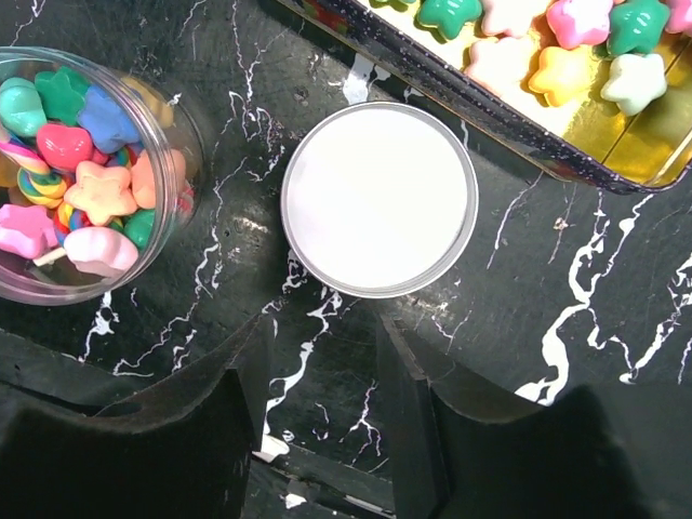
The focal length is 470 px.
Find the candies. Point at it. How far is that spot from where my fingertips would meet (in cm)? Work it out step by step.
Where the fingertips would meet: at (324, 324), depth ≈ 14.9 cm
Candies: at (78, 178), depth ≈ 16.4 cm
Forward = object depth - fingertip depth = 16.4 - 14.9 = 1.5 cm
Right of the fingertips ≈ -8.7 cm
Down from the fingertips ≈ -4.9 cm
Total distance = √(forward² + right² + down²) = √(1.5² + (-8.7)² + (-4.9)²) = 10.1 cm
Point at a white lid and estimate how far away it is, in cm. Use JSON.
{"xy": [380, 197], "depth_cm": 20.9}
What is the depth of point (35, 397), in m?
0.243
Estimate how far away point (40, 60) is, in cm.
15.0
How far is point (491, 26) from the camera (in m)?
0.179
